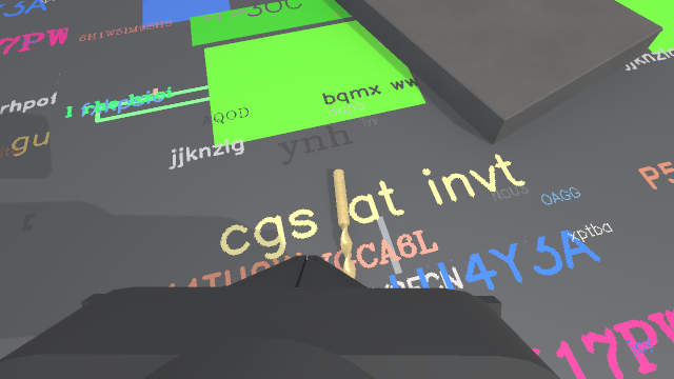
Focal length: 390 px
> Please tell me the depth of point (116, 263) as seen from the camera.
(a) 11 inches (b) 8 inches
b
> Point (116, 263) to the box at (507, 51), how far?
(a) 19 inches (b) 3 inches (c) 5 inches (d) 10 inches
d
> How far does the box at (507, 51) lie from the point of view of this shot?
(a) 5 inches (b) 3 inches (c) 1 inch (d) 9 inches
d
